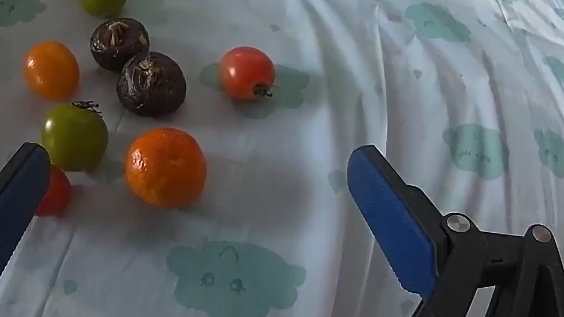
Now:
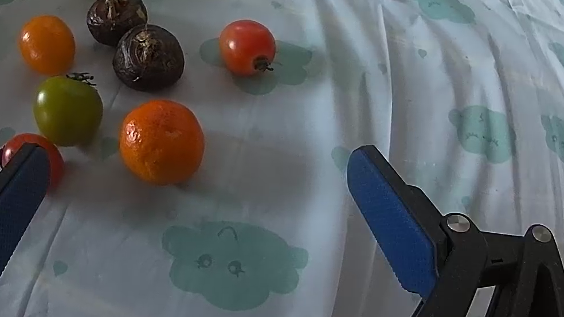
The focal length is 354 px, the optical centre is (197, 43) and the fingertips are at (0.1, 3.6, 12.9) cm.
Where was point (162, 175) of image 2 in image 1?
[166, 200]
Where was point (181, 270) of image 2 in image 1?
[185, 288]
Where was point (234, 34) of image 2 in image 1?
[234, 60]
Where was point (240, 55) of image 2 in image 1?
[240, 82]
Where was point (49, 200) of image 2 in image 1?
[57, 222]
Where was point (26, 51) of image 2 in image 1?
[31, 78]
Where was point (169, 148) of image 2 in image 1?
[174, 175]
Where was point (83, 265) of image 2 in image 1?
[92, 285]
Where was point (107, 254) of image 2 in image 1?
[114, 275]
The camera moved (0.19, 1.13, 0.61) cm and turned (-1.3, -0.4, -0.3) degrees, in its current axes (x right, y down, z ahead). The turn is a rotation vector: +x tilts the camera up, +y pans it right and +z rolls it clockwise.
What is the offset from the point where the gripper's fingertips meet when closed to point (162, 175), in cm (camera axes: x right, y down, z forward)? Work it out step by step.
Same point in image 1: (166, 200)
Lens distortion: too large to triangulate
Estimated depth ≈ 14.9 cm
Right of the camera ≈ -1.6 cm
Down from the camera ≈ 5.9 cm
From the fingertips = (right, down, depth) - fingertips = (-1.6, 5.9, 14.9) - (0.1, 3.6, 12.9) = (-1.7, 2.3, 2.0) cm
Between the fingers? no
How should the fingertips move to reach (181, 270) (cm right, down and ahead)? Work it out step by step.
Same point in image 1: (185, 288)
Lens distortion: too large to triangulate
Estimated depth ≈ 13.9 cm
Right of the camera ≈ -0.7 cm
Down from the camera ≈ 10.5 cm
From the fingertips = (right, down, depth) - fingertips = (-0.7, 10.5, 13.9) - (0.1, 3.6, 12.9) = (-0.8, 6.9, 1.0) cm
Between the fingers? no
